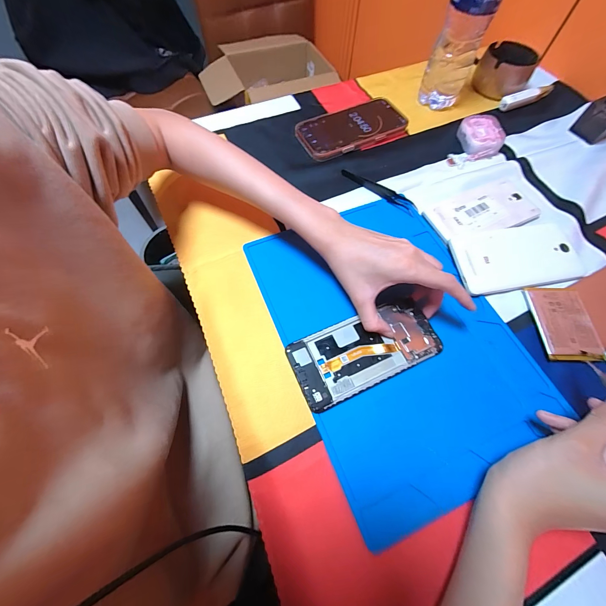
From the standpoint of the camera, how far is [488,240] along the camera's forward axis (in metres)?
0.34

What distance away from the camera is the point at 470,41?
1.313 feet

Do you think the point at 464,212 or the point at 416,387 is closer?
the point at 416,387

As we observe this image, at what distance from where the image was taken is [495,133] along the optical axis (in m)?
0.41

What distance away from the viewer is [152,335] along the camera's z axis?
32.0 cm

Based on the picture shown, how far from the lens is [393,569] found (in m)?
0.21

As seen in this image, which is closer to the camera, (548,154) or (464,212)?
(464,212)

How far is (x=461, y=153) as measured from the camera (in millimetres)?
428

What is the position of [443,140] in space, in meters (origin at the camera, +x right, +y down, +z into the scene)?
(0.219, -0.251, 0.442)

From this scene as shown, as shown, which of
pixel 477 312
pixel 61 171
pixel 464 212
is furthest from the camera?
pixel 464 212

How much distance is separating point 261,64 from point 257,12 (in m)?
0.24

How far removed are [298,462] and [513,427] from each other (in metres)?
0.20

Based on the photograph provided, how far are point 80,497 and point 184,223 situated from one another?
0.28 m

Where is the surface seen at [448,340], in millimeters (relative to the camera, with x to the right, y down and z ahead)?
(155, 40, 303)

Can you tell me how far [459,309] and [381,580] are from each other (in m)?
0.25

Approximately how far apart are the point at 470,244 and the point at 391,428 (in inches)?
9.11

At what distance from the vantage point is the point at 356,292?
28.0cm

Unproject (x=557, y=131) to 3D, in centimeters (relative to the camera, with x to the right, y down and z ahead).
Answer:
(40.5, -27.3, 45.3)

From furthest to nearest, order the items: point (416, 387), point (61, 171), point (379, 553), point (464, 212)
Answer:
point (464, 212), point (416, 387), point (379, 553), point (61, 171)

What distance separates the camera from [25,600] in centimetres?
14.6

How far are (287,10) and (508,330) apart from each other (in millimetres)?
1341

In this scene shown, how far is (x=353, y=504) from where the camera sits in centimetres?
23.5

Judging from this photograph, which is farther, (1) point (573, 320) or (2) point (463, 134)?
(2) point (463, 134)
